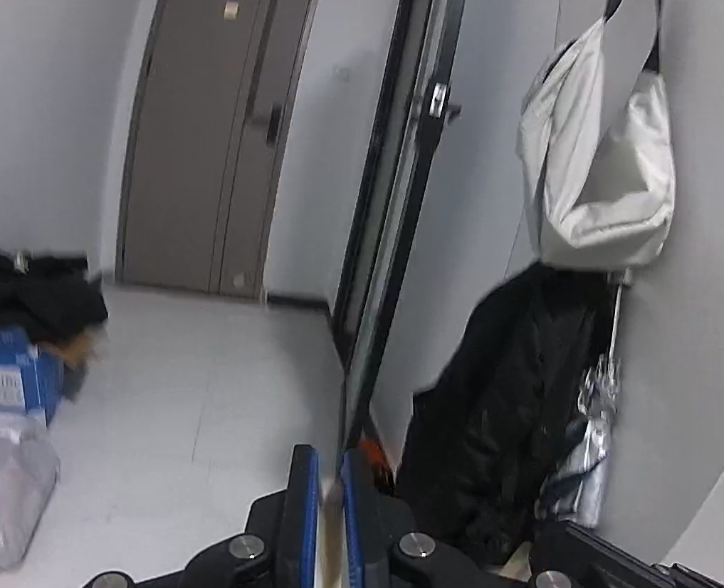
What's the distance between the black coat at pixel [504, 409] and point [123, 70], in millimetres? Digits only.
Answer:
2407
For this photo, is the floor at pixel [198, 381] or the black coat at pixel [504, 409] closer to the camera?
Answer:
black coat
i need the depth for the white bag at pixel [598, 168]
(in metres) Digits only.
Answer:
0.46
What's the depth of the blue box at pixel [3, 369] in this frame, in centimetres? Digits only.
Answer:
87
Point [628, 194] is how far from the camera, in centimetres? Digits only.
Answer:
39
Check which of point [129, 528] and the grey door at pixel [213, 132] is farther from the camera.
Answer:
grey door at pixel [213, 132]
